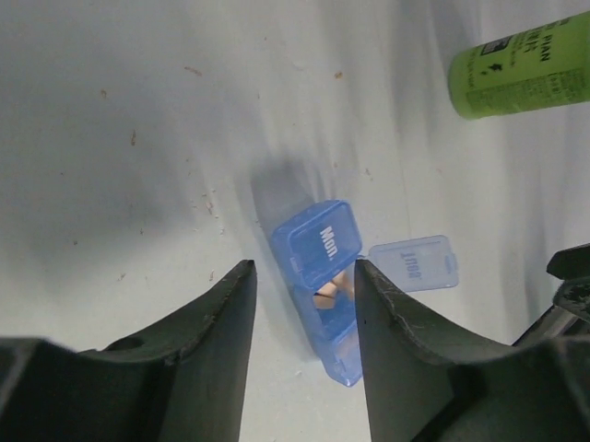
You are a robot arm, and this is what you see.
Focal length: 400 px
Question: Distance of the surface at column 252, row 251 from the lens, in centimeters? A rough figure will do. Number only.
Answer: 18

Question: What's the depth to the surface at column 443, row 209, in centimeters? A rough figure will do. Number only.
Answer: 27

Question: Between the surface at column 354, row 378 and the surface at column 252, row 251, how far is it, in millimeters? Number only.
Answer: 80

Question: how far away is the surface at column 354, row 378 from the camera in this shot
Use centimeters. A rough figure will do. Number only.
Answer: 19

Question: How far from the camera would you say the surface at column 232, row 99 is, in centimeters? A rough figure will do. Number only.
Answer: 17

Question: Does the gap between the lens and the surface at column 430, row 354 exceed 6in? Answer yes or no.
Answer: No.

